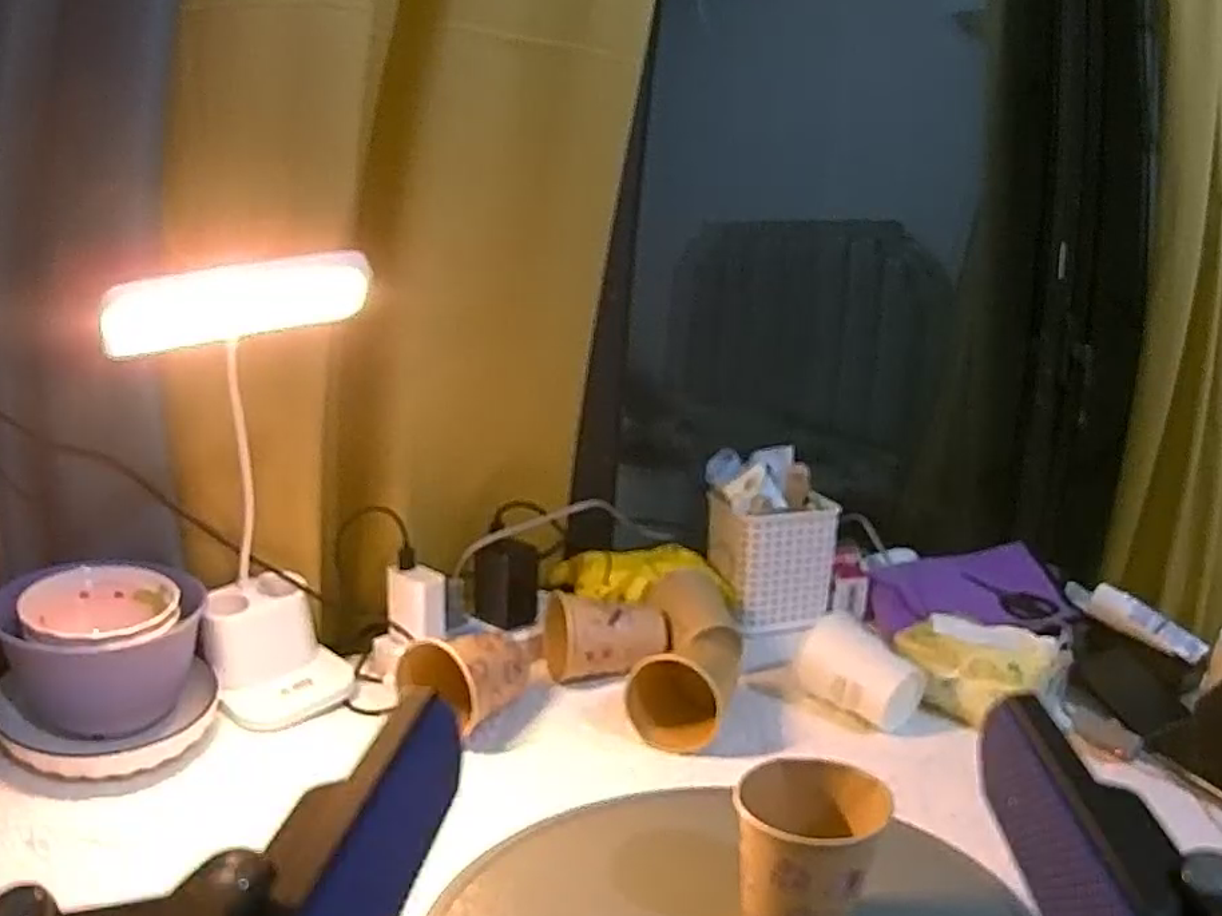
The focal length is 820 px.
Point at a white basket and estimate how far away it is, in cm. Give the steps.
Position in the image: (774, 555)
Opposite edges: (713, 563), (832, 563)
Size in pixels = 832 − 713 = 119 px
Real size ≈ 11.3 cm
Distance from the camera = focal length × real size / size in pixels = 820 × 11.3 / 119 = 77.9 cm
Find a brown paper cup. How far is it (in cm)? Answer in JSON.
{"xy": [812, 815], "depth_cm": 39.9}
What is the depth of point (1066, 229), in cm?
126.1
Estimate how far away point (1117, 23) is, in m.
1.233
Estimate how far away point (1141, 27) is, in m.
1.231
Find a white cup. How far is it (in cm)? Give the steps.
Position in the image: (841, 665)
Opposite edges: (804, 637), (915, 711)
Size in pixels = √((915 − 804)² + (711 − 637)²) = 133 px
Real size ≈ 10.4 cm
Distance from the camera = focal length × real size / size in pixels = 820 × 10.4 / 133 = 64.1 cm
